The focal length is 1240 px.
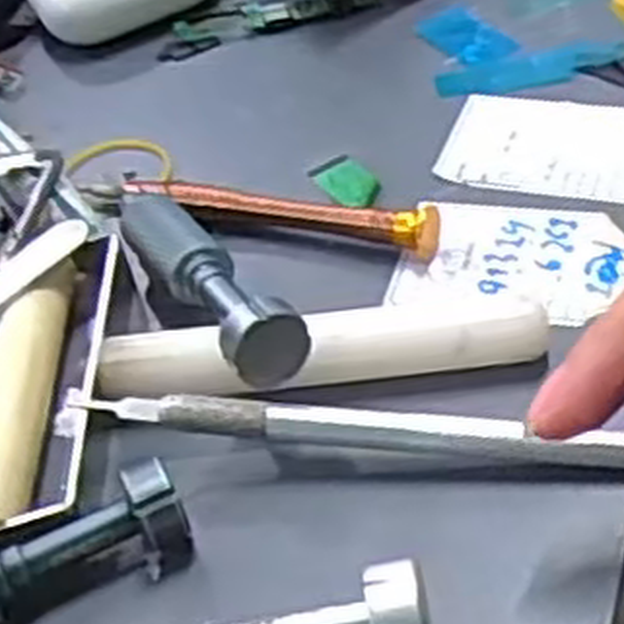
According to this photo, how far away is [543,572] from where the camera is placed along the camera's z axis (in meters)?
0.24

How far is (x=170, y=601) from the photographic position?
0.813 ft

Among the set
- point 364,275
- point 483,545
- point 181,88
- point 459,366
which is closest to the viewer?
point 483,545

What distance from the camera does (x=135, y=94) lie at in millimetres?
383

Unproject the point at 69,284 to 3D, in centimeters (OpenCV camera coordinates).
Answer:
(-5.8, -0.7, 30.3)

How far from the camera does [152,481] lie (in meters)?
0.25

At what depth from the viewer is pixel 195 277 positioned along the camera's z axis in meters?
0.28

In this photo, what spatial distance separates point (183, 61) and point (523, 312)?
6.69 inches

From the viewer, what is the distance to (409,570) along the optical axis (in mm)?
223

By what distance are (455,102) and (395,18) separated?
4.9 centimetres

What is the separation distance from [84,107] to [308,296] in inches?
4.57

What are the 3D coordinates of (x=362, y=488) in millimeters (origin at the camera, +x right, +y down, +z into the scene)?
(11, 37, 259)

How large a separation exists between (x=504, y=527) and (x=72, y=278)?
0.12m

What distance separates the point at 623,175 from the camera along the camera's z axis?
316 millimetres

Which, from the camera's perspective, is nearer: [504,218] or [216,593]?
[216,593]

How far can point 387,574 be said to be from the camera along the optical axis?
0.22m

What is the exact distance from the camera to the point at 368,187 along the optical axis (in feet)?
1.08

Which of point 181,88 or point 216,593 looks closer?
point 216,593

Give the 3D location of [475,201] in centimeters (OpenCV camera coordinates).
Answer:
(4.2, -2.9, 31.9)

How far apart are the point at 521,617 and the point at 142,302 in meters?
0.13

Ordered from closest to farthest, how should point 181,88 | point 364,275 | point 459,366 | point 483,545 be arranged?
1. point 483,545
2. point 459,366
3. point 364,275
4. point 181,88

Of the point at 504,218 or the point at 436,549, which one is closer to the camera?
the point at 436,549

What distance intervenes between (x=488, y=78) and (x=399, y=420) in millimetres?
139
